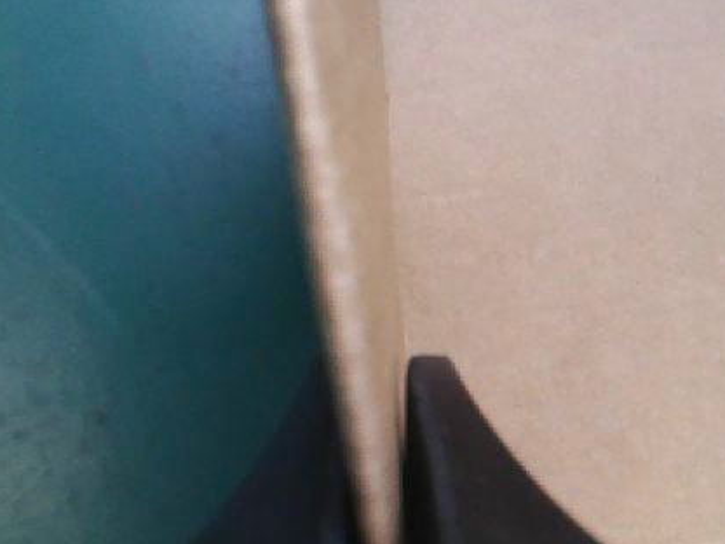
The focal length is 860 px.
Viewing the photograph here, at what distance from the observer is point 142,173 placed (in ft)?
0.66

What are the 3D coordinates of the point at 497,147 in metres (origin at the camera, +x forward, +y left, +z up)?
(0.194, -0.031, 0.028)

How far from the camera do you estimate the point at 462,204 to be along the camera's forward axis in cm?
19.7

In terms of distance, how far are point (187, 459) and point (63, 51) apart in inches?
3.93

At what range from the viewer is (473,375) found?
0.658 ft

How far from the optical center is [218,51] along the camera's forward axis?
0.20m

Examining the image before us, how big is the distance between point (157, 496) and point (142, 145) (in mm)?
83

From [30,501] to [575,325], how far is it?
0.441ft

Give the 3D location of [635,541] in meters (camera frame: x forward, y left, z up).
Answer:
(0.206, -0.063, -0.062)

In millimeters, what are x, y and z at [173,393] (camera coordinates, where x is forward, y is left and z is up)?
(209, 45, -28)

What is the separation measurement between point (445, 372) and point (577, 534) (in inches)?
1.45

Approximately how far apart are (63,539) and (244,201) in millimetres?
91

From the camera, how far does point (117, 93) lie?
19.8cm

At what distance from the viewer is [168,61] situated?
0.20 metres

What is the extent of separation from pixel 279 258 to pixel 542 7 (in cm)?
8.3

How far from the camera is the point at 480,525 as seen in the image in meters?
0.08

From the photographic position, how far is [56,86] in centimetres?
19.8

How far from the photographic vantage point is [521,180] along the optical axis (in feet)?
0.64
